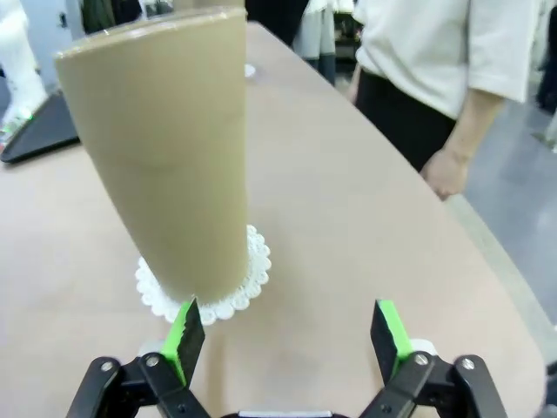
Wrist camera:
distant one of pixel column 238, row 401, pixel column 185, row 204	Pixel column 238, row 401.
sensor-to-pixel column 451, row 40 distance	0.414m.
depth separation the cup seen at column 169, row 158 to pixel column 25, row 131	0.319m.
lens-to-pixel column 250, row 404 distance	0.147m.
pixel column 214, row 167 z-depth	0.121m.
